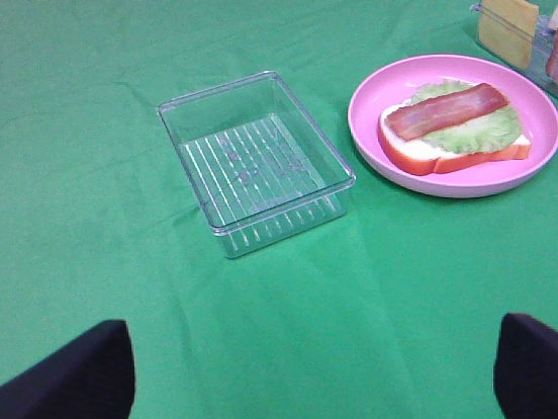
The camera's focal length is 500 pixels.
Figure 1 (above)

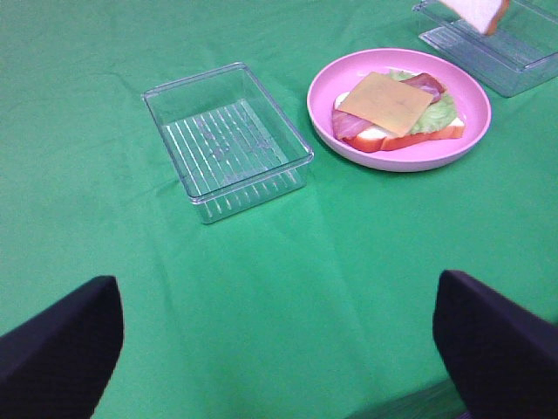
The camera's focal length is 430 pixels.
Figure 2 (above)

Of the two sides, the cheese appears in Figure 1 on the right.
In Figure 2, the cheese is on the right.
